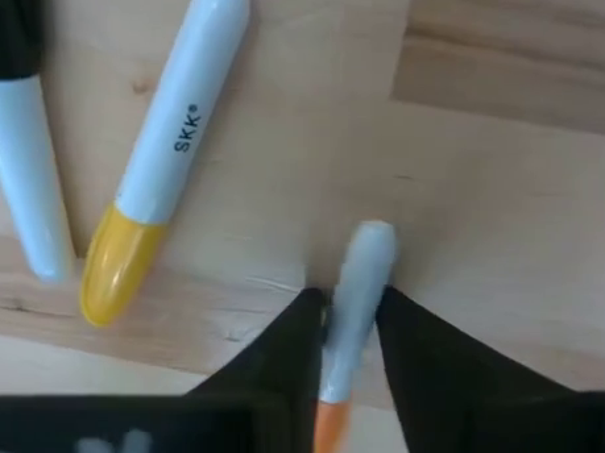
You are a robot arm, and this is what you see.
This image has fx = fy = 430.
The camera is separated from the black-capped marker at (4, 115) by 7.8 cm.
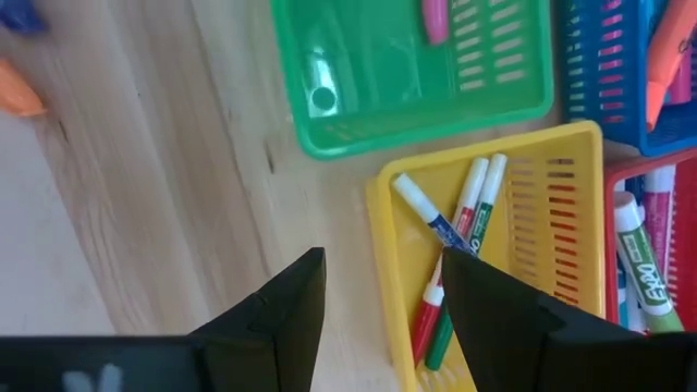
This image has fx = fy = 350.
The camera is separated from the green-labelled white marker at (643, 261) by 21.6 cm.
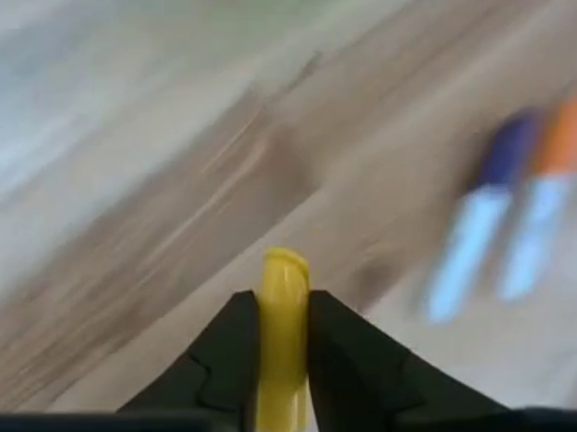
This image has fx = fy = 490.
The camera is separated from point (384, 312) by 17.2 cm.
